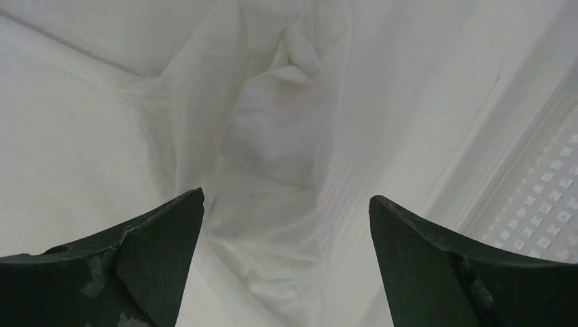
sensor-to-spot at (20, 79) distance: 137 mm
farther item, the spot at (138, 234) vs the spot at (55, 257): the spot at (138, 234)
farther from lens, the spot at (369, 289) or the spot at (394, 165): the spot at (369, 289)
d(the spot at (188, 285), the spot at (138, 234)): 132 mm
